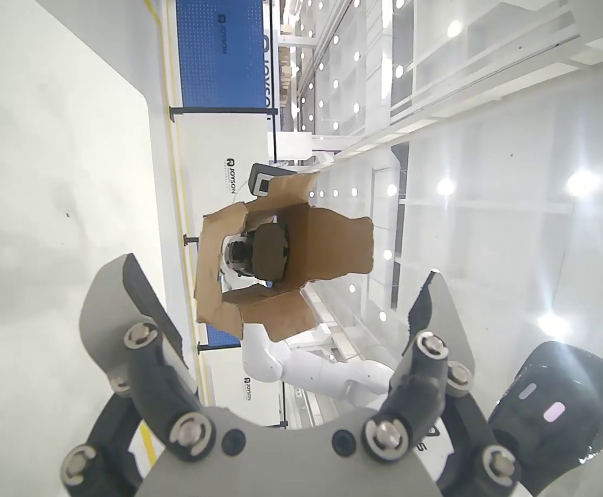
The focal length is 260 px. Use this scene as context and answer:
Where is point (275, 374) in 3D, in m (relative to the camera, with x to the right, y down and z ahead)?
(-0.058, 0.284, 0.566)

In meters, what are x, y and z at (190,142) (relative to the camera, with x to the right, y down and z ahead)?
(-1.244, -1.188, 2.865)

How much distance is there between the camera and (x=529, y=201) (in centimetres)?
365.2

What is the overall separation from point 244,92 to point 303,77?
6582mm

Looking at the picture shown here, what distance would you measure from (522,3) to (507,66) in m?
0.800

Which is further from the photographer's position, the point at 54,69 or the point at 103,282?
the point at 54,69

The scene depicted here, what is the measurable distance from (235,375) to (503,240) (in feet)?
14.603

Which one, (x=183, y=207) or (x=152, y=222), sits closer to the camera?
(x=152, y=222)

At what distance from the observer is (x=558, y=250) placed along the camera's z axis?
337.0cm

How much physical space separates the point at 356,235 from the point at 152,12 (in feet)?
10.941

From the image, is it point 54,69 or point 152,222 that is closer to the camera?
point 54,69

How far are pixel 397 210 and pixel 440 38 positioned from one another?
314.4 centimetres

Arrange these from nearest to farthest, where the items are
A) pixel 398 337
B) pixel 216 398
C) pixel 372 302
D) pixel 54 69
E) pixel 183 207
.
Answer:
pixel 54 69 < pixel 183 207 < pixel 216 398 < pixel 398 337 < pixel 372 302

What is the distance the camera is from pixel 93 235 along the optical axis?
397 millimetres

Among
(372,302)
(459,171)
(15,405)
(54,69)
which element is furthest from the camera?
(372,302)

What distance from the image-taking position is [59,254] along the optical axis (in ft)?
1.037

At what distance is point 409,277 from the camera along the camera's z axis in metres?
5.658

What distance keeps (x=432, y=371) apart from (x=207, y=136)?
129.11 inches

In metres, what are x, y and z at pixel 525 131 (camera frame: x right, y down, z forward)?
(3.222, -1.689, 3.685)

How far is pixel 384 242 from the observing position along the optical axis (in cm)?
634.3

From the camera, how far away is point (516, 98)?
3.756m

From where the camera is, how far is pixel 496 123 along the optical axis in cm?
401.8

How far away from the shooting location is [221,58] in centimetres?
274.5
